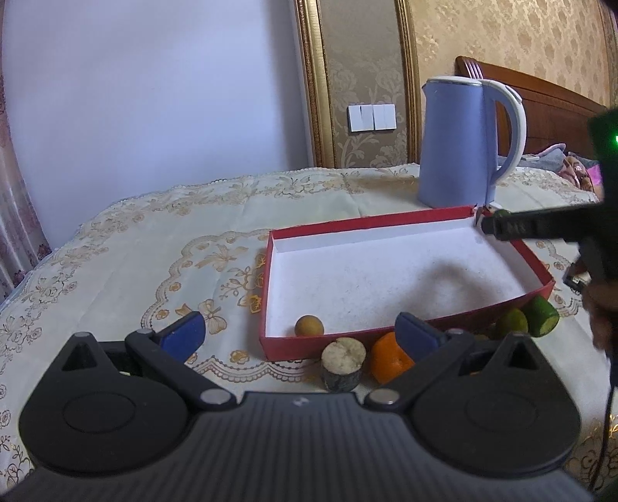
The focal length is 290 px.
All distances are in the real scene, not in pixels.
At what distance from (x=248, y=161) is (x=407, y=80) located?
2.102ft

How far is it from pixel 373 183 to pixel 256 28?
2.277ft

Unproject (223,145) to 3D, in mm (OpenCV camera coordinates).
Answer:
(-267, -345, 943)

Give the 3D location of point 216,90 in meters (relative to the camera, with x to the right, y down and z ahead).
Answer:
(-0.284, -0.522, 0.849)

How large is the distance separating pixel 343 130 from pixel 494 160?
1.949ft

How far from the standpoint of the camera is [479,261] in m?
0.320

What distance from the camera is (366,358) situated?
9.11 inches

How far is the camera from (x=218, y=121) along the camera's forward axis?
2.957ft

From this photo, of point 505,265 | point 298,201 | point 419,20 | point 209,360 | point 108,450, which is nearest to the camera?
point 108,450

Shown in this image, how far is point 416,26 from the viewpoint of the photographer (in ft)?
2.566

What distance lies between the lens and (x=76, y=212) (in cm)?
92.8

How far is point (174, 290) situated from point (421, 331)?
12.74 inches

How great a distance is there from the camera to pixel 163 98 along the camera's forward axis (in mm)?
824

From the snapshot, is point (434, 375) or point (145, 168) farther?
point (145, 168)

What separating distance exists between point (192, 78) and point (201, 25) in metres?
0.203

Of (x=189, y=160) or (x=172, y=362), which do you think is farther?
(x=189, y=160)

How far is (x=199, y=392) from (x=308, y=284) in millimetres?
270

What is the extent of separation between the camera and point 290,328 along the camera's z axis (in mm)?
275

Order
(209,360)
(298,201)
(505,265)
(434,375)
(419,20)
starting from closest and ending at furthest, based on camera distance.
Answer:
1. (434,375)
2. (209,360)
3. (505,265)
4. (298,201)
5. (419,20)

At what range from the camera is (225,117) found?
0.899 metres

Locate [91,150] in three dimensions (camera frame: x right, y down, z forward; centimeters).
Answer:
(-79.1, -35.5, 83.9)

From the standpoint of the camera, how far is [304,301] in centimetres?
30.6

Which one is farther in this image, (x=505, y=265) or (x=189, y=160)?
(x=189, y=160)
